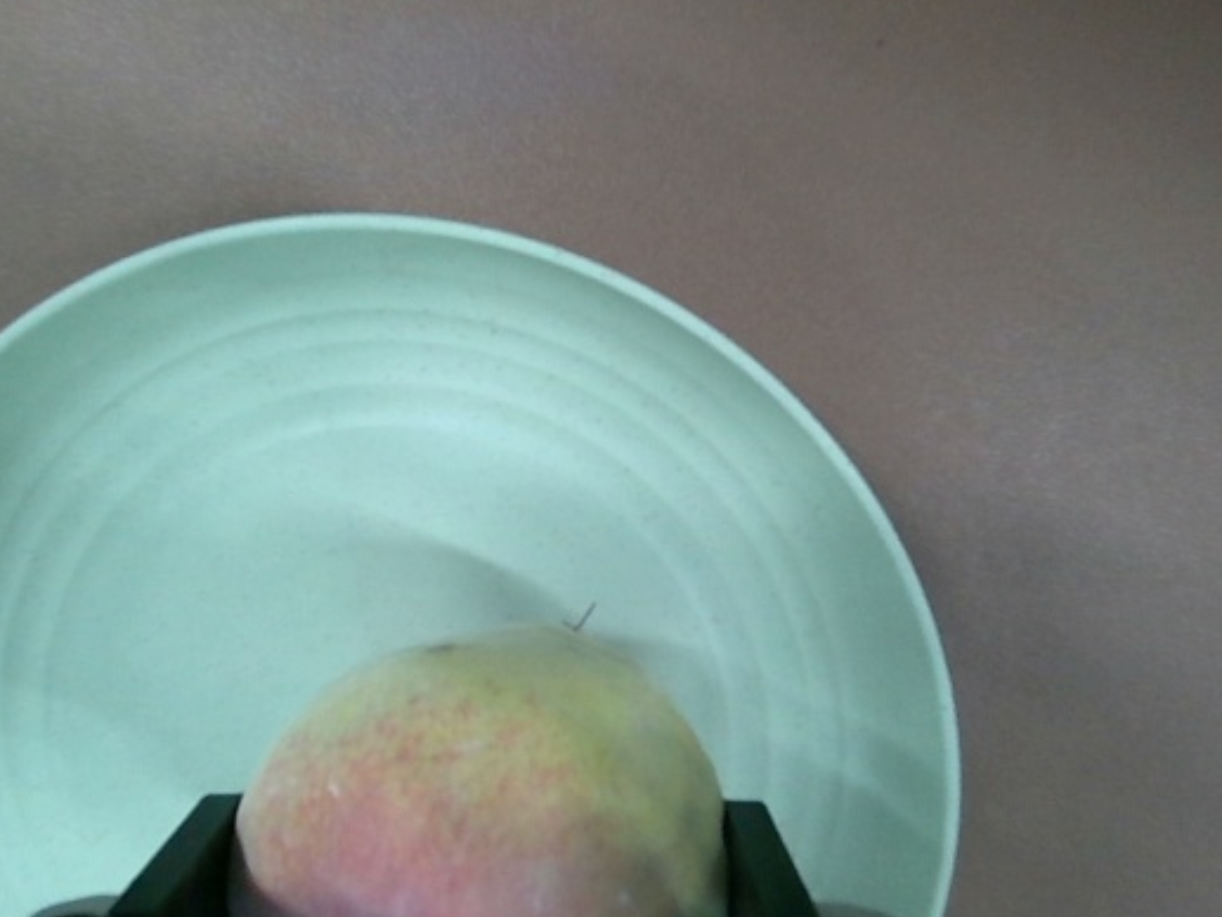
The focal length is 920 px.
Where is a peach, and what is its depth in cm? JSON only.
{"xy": [481, 870], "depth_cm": 11.2}
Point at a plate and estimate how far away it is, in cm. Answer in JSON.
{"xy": [280, 452], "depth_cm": 18.8}
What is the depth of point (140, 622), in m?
0.195
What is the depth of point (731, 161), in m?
0.180
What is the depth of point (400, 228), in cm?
15.7
